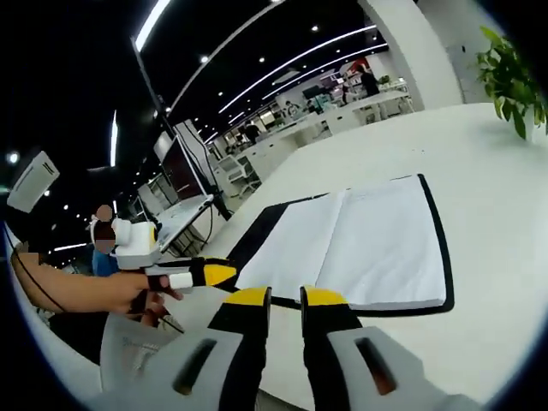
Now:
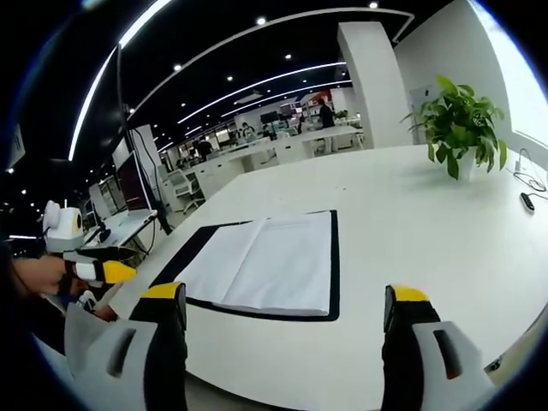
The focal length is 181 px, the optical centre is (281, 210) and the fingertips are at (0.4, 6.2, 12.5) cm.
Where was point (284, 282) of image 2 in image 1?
[390, 267]
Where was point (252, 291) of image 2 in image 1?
[349, 282]
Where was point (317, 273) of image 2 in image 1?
[426, 250]
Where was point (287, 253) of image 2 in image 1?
[384, 227]
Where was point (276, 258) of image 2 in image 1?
[372, 235]
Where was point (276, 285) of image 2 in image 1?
[380, 272]
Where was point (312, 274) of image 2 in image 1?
[422, 252]
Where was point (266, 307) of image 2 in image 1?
[373, 302]
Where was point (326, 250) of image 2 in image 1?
[428, 221]
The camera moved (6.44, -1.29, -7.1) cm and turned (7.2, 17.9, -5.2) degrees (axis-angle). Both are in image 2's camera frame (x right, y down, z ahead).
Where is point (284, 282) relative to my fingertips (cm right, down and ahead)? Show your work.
Match in image 1: (390, 267)
Lens distortion: too large to triangulate
Depth by eye ≈ 29.3 cm
Right of the camera ≈ 0.6 cm
Down from the camera ≈ 12.5 cm
From the fingertips = (right, down, depth) - fingertips = (0.6, 12.5, 29.3) - (0.4, 6.2, 12.5) = (0.2, 6.3, 16.8) cm
Between the fingers? no
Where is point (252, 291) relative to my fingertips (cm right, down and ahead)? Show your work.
Match in image 1: (349, 282)
Lens distortion: too large to triangulate
Depth by eye ≈ 29.4 cm
Right of the camera ≈ -5.1 cm
Down from the camera ≈ 14.4 cm
From the fingertips = (right, down, depth) - fingertips = (-5.1, 14.4, 29.4) - (0.4, 6.2, 12.5) = (-5.5, 8.2, 16.9) cm
Between the fingers? no
